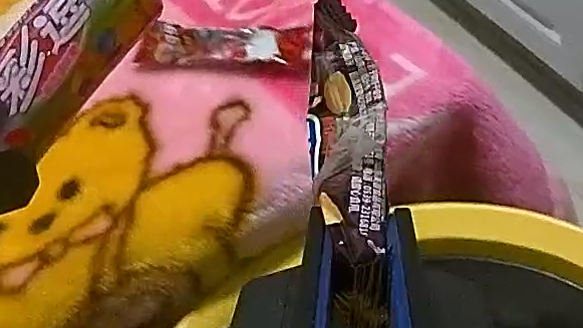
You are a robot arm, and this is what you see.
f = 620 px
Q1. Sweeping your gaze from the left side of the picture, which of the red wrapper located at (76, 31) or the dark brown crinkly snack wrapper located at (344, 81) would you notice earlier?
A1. the red wrapper

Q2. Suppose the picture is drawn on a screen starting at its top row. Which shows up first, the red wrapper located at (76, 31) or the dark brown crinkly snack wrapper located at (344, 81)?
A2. the red wrapper

